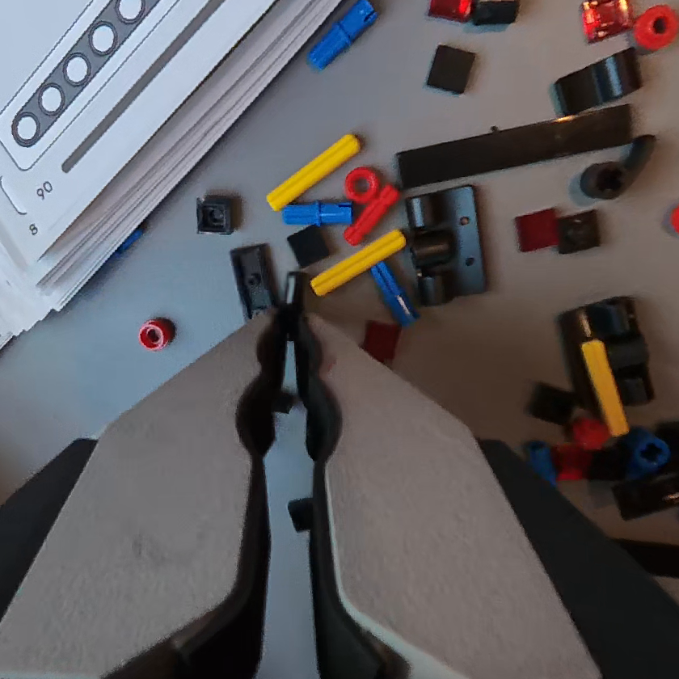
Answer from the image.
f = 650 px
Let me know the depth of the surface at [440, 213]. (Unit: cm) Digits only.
14.6
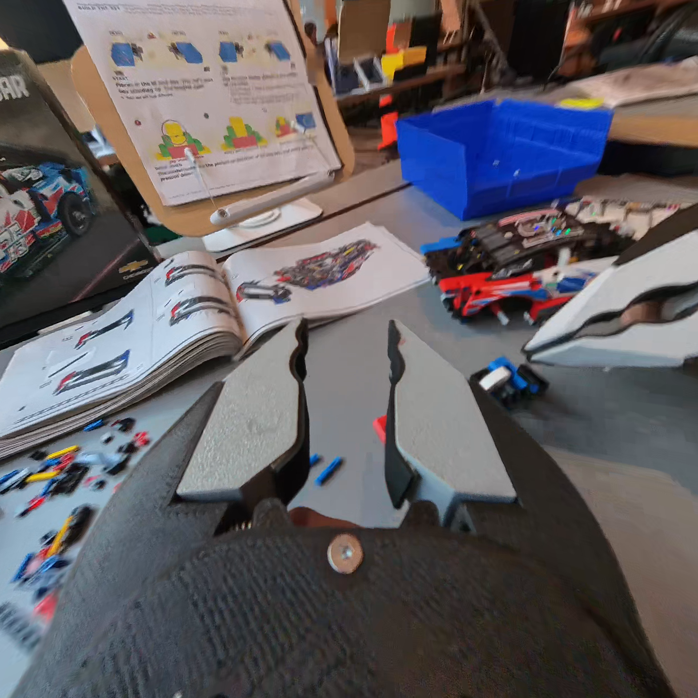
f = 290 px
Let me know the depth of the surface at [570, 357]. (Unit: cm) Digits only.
16.3
